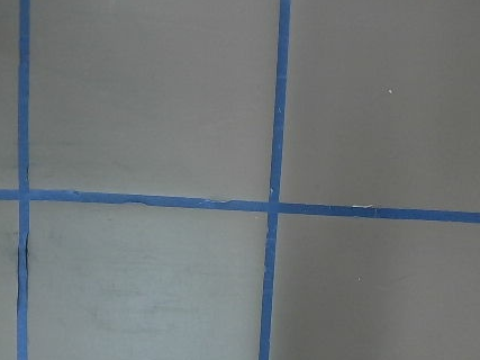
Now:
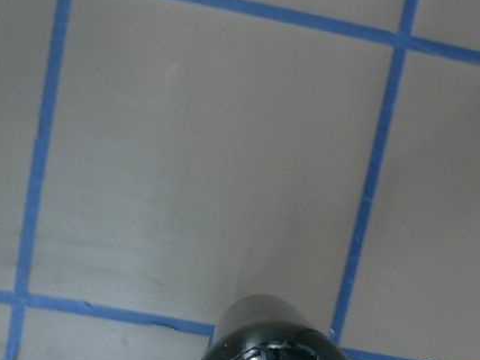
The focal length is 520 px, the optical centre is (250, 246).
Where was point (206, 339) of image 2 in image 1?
[171, 209]
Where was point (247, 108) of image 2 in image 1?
[176, 18]
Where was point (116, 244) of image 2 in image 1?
[91, 141]
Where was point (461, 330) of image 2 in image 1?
[378, 175]
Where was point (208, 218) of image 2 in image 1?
[159, 110]
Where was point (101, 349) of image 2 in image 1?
[91, 227]
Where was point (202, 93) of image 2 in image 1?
[140, 11]
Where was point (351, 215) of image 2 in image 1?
[272, 92]
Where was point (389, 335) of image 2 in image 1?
[319, 187]
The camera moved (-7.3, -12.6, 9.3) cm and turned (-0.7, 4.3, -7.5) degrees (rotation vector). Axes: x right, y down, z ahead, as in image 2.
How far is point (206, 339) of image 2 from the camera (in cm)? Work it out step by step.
Match in image 1: (171, 209)
Lens distortion: small
With the camera's turn undone = (171, 209) rotated by (0.7, -4.3, 7.5) degrees = (137, 189)
Shift in y = 189 - 339 = -150 px
Pixels from centre = 189 - 246 = -57 px
Depth = (focal length × move down - pixels from centre × move ahead) / shift = (520 × (-12.6) - (-57) × 9.3) / (-150) = (-6552 - (-530.1)) / (-150) = -6021.9 / (-150) = 40.1 cm
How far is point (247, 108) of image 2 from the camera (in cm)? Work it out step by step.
Match in image 1: (176, 18)
Lens distortion: small
With the camera's turn undone = (176, 18) rotated by (0.7, -4.3, 7.5) degrees = (167, -3)
Shift in y = -3 - 108 = -111 px
Pixels from centre = -3 - 246 = -249 px
Depth = (focal length × move down - pixels from centre × move ahead) / shift = (520 × (-12.6) - (-249) × 9.3) / (-111) = (-6552 - (-2315.7)) / (-111) = -4236.3 / (-111) = 38.2 cm
